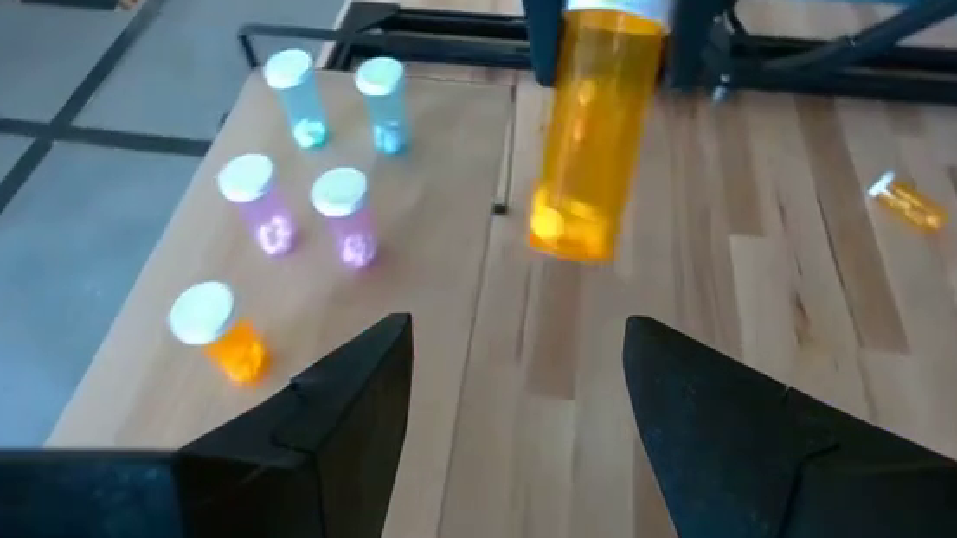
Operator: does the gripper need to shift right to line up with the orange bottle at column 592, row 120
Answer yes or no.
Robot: yes
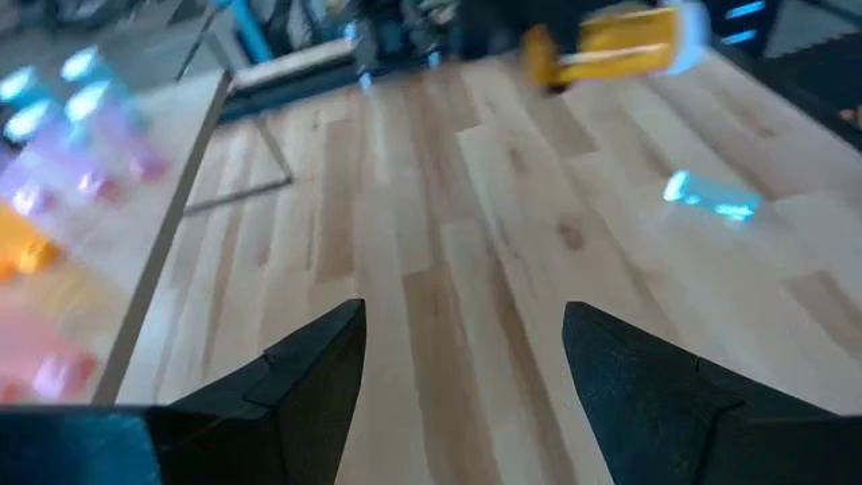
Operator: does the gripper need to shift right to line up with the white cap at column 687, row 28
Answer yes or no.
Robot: yes
